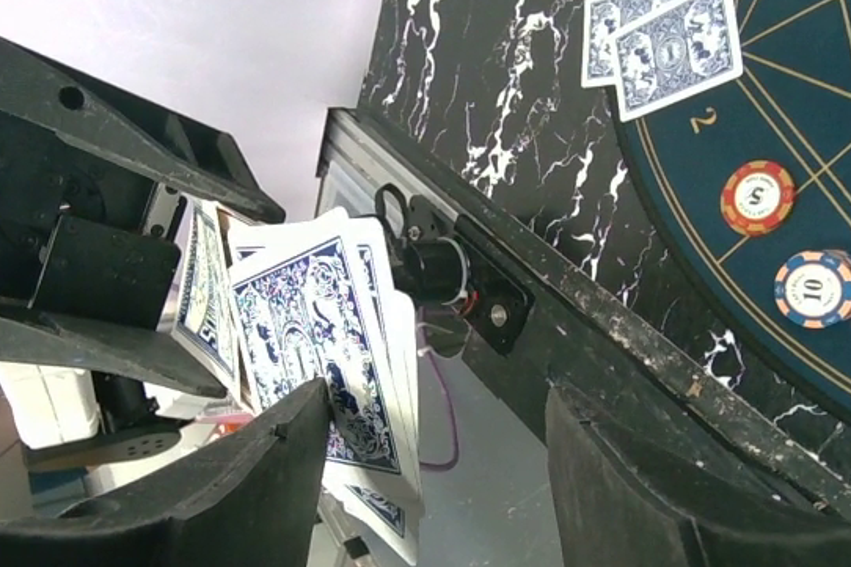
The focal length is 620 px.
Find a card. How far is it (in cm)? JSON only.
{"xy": [677, 54], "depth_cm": 39.3}
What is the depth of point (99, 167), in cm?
25.1
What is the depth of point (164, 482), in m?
0.084
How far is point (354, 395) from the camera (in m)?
0.138
